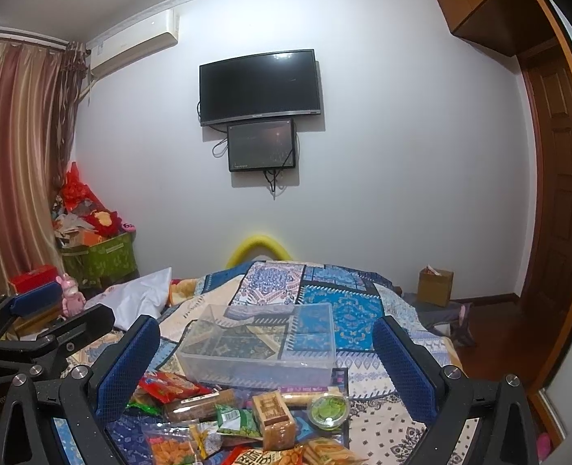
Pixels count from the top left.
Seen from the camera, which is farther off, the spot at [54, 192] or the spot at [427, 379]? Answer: The spot at [54, 192].
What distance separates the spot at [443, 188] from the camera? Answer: 138 cm.
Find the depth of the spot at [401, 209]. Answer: 145 cm.
